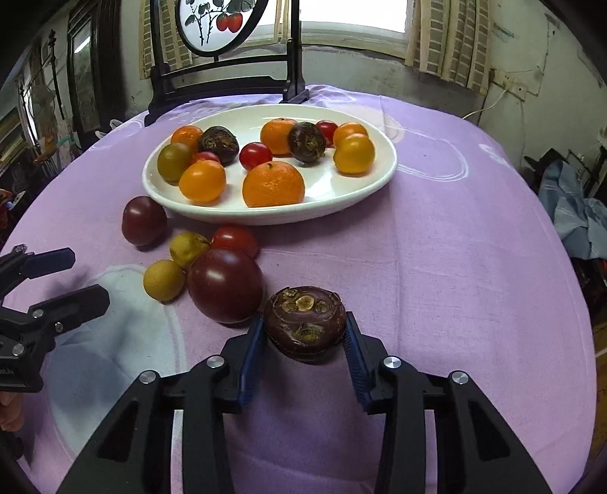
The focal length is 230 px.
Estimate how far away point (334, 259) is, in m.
0.16
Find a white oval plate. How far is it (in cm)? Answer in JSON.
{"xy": [364, 189], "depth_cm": 14.8}
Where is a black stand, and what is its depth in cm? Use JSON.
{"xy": [224, 81], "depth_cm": 36.7}
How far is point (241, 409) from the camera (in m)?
0.06
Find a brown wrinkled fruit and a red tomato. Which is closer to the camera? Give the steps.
Brown wrinkled fruit: at (304, 323), depth: about 10.6 cm
Red tomato: at (234, 239), depth: about 14.0 cm
Compare the depths: 10.6 < 14.0
Closer: brown wrinkled fruit
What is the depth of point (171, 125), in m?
0.33
